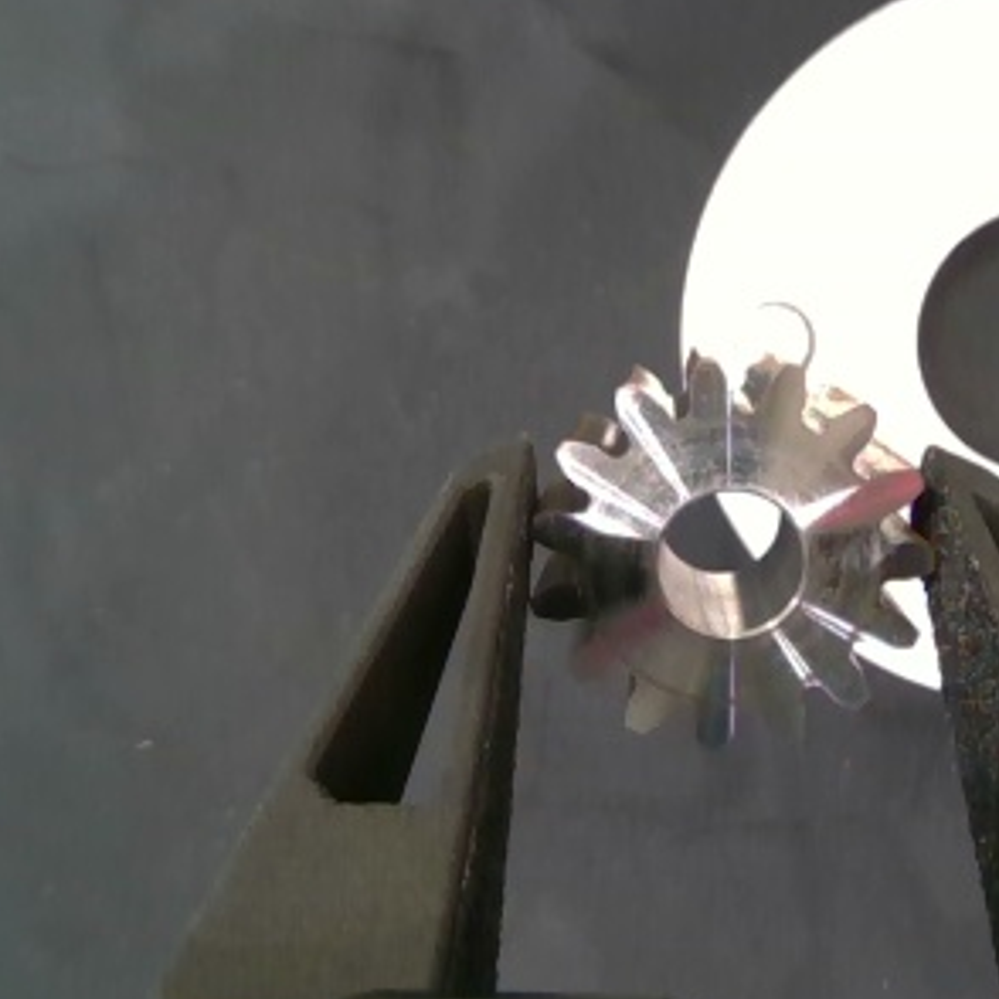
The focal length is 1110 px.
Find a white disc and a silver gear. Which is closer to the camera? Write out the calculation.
White disc: pixel (915, 141), depth: about 20.5 cm
Silver gear: pixel (725, 637), depth: about 11.5 cm
Compare the depths: 11.5 < 20.5
Answer: silver gear
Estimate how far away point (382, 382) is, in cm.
21.8
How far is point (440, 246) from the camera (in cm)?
21.6
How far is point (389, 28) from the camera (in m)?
0.214
